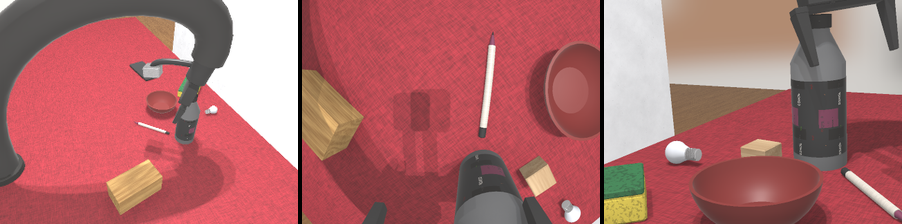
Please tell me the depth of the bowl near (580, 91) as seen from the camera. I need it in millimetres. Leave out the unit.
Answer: 188
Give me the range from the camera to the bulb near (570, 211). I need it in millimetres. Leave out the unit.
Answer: 191
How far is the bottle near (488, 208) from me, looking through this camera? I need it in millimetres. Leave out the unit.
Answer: 101
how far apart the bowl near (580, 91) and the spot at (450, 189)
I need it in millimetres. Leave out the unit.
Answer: 208
